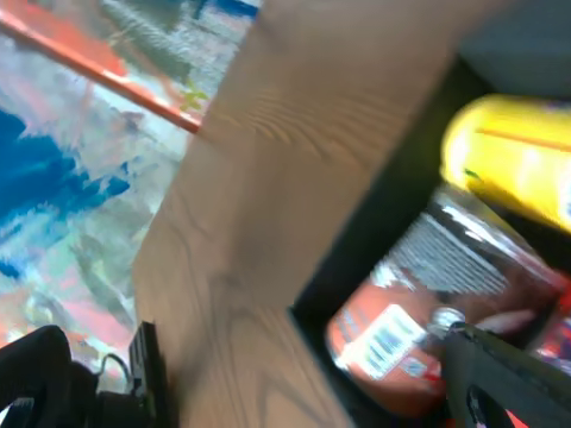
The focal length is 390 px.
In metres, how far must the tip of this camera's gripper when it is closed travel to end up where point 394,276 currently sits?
0.123

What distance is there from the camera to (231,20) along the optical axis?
36.09 inches

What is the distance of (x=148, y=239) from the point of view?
3.140ft

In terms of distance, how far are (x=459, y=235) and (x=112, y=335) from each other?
111.6 cm

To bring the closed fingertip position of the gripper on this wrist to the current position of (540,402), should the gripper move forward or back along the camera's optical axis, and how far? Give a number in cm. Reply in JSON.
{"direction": "back", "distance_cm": 2.7}

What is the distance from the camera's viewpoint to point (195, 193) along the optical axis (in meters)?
0.765

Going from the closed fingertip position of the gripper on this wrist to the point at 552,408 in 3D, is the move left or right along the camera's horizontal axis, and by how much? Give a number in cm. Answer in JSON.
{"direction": "right", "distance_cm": 5.1}

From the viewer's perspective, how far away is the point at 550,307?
17.3 cm

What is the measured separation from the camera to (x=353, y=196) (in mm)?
364

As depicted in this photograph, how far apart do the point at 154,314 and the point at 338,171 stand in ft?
1.584

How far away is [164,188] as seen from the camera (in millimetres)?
990

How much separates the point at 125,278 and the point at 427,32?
942mm

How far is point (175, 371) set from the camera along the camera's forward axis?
531 mm

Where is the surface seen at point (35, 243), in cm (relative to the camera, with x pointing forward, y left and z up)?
(90.8, 62.5, -7.3)

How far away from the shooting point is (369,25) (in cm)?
46.0

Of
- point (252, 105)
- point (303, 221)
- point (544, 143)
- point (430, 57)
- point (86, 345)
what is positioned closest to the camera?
point (544, 143)

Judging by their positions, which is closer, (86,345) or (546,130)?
(546,130)

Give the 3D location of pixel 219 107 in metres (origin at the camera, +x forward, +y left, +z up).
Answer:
(0.865, 0.151, 0.242)

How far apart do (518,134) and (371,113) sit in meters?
0.215

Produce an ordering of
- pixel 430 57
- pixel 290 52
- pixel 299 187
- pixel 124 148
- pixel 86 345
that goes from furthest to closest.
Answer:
pixel 86 345, pixel 124 148, pixel 290 52, pixel 299 187, pixel 430 57

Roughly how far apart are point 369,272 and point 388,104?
19.4 cm

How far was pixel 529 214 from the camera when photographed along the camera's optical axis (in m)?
0.187

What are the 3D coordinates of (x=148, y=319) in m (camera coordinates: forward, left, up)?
(0.718, 0.263, -0.201)

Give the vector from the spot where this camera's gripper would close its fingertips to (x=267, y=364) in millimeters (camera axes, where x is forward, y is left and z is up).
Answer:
(278, 10, -111)

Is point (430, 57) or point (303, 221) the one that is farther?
point (303, 221)

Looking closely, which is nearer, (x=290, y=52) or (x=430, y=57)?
(x=430, y=57)

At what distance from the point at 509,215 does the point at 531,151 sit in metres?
0.038
